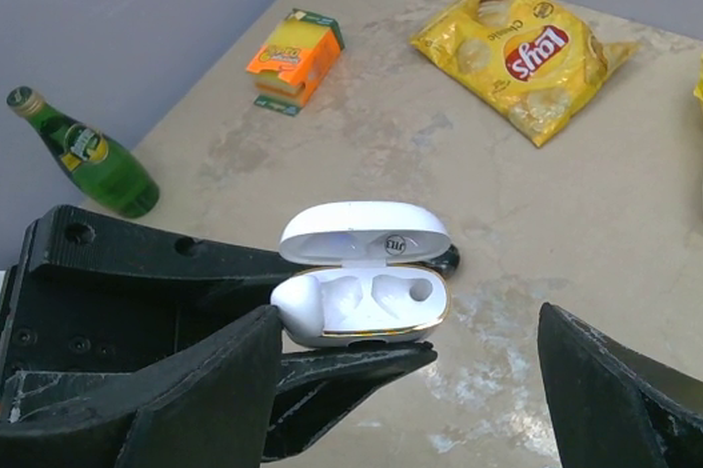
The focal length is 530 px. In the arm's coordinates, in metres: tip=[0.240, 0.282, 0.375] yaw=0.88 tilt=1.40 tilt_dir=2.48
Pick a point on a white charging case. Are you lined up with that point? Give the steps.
White charging case: at (360, 292)
Spot straight below the gripper: (420, 339)
Error right in the image ~ -0.017 m
Error up in the image ~ 0.012 m
Image right, in the arm's axes = (cos(yaw), sin(yaw)) = (cos(0.88), sin(0.88)) = (0.637, 0.771)
Image up, in the arm's axes = (-sin(yaw), cos(yaw)) = (-0.771, 0.637)
Move = error right * image right + error up * image up = -0.017 * (0.637, 0.771) + 0.012 * (-0.771, 0.637) = (-0.020, -0.005) m
Goal = tip + move = (0.240, 0.282) + (-0.020, -0.005) = (0.220, 0.277) m
Length of the move = sqrt((-0.020)**2 + (-0.005)**2) = 0.021 m
Lined up (within 0.02 m)? 0.021 >= 0.02, so no
